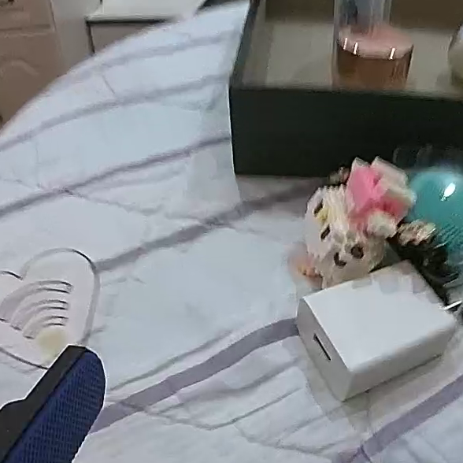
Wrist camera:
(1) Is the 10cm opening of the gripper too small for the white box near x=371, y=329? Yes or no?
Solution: No
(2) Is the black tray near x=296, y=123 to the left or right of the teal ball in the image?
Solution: Left
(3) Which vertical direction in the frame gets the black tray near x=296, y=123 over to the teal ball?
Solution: Down
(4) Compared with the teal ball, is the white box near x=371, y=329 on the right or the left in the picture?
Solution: Left
